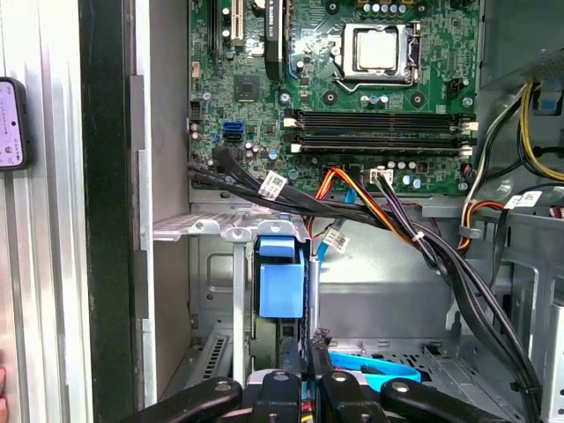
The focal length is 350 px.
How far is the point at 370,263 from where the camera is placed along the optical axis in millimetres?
329

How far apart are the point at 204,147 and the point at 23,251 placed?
202 millimetres

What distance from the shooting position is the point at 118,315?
15.2 cm

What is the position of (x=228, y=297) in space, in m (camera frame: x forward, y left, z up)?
(0.326, 0.050, -0.077)

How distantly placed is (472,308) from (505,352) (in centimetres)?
2.9

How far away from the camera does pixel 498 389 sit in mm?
264

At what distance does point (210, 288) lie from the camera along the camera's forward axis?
32.5 cm

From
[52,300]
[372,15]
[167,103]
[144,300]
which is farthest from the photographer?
[52,300]

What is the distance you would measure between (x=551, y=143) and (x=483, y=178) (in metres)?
0.078

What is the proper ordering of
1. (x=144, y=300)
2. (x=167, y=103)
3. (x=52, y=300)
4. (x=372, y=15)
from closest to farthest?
(x=144, y=300)
(x=167, y=103)
(x=372, y=15)
(x=52, y=300)

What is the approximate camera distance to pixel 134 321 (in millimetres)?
156

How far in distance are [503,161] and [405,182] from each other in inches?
3.84

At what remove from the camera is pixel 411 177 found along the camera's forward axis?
0.303 m

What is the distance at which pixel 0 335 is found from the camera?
33.4 cm

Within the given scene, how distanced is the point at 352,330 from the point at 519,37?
0.910 feet

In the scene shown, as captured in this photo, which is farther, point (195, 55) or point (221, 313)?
point (221, 313)

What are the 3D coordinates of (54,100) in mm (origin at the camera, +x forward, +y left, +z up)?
(312, 206, 104)

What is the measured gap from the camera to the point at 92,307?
0.152 m

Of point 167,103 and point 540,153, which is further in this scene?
point 540,153

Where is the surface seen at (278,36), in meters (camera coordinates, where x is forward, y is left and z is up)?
(0.226, 0.002, 0.117)

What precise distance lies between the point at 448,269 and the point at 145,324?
20.0 centimetres

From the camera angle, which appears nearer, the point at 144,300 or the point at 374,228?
the point at 144,300

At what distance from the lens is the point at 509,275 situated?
12.41 inches
